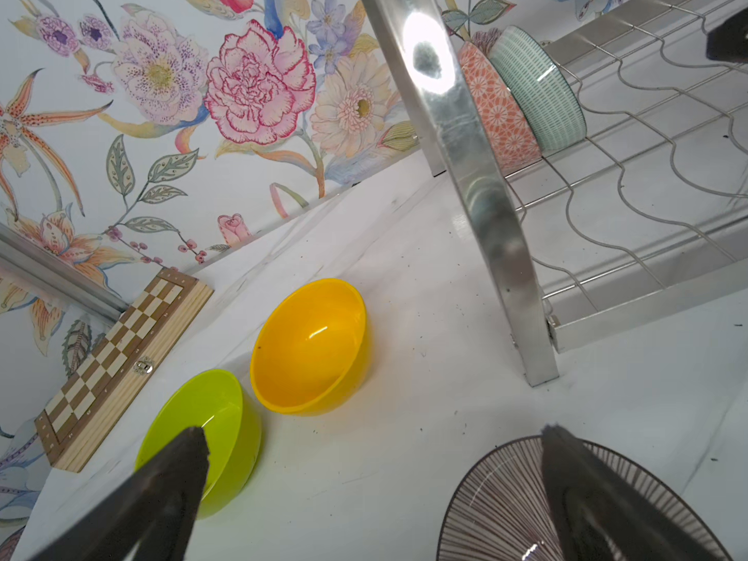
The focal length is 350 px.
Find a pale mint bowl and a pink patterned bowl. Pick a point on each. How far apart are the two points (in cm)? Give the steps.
Pale mint bowl: pixel (535, 82), depth ≈ 26.5 cm
Pink patterned bowl: pixel (511, 138), depth ≈ 27.8 cm
Difference across the image ≈ 3.8 cm
Depth difference = 27.8 - 26.5 = 1.3 cm
Distance = sqrt(difference across the image^2 + depth difference^2) = sqrt(3.8^2 + 1.3^2) = 4.0 cm
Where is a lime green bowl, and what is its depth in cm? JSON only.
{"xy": [212, 405], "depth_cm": 33.6}
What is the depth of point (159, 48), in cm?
41.9
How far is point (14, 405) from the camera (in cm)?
47.5
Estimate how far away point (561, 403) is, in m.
0.23
